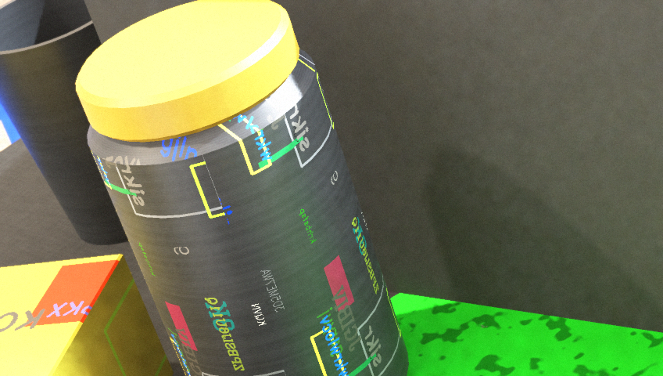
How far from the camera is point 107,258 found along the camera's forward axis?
0.527m

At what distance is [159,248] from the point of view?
451 mm

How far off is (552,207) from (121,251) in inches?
9.11

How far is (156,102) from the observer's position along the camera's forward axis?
1.386ft

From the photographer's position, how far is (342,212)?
463 mm

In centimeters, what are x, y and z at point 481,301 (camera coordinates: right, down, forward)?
(5.5, 4.1, 53.5)

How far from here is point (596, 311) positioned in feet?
1.656

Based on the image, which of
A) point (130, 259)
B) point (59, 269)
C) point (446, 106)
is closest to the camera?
point (446, 106)

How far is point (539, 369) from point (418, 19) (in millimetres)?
125

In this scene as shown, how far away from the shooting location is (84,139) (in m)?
0.622

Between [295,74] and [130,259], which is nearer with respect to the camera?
[295,74]

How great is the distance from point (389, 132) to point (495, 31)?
67 mm

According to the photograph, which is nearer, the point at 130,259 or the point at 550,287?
the point at 550,287

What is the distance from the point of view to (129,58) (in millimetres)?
452

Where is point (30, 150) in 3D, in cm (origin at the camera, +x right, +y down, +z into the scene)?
(-13.1, -1.6, 63.9)

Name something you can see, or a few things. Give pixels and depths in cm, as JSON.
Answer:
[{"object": "jar", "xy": [238, 195], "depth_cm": 43.5}]

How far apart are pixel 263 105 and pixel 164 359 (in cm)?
15.1

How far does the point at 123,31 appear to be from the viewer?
1.552 feet
